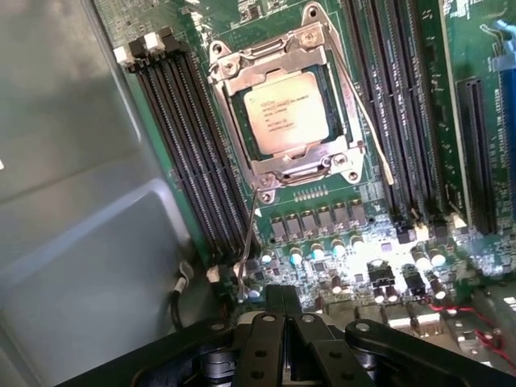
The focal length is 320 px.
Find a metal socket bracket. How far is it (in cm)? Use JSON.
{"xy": [303, 47], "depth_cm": 17.0}
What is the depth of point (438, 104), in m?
0.160
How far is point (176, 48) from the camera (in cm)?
16.9
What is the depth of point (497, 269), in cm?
20.1
